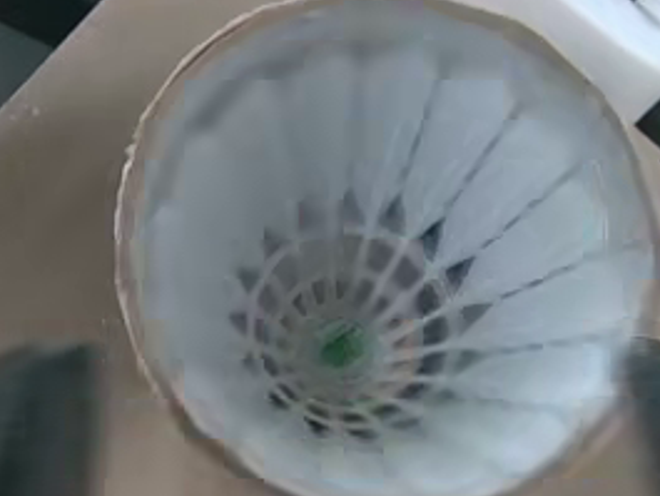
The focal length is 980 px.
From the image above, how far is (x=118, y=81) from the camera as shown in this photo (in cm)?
31.2

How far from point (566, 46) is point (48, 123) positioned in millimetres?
175

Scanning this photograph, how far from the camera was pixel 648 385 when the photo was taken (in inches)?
3.85

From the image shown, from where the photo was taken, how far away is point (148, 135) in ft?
0.45

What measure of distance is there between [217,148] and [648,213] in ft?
0.21

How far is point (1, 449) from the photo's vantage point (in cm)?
7.1

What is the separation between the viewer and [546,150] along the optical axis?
0.485 ft

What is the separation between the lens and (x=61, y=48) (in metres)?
0.32

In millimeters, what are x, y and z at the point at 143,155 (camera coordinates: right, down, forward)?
(-26, -13, 136)

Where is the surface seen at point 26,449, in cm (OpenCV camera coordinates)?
(-2.4, 1.6, 7.4)

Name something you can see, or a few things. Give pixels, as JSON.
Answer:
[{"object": "shuttlecock", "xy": [344, 335]}]

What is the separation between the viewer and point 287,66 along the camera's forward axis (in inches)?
5.71

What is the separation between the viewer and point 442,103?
150mm

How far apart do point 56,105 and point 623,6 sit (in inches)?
7.18
